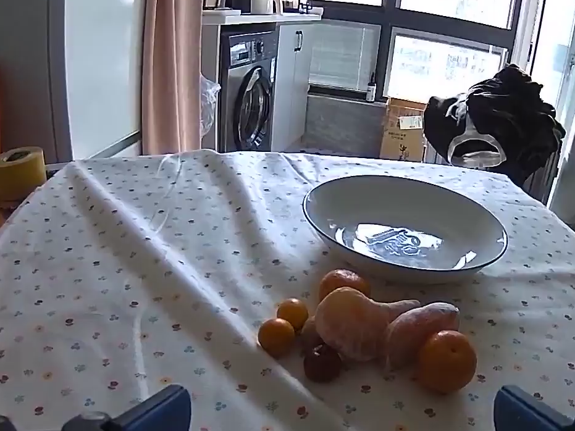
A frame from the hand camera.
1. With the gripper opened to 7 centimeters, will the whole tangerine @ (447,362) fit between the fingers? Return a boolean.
True
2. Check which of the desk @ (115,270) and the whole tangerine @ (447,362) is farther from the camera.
desk
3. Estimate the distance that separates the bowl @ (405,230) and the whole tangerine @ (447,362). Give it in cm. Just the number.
23.0
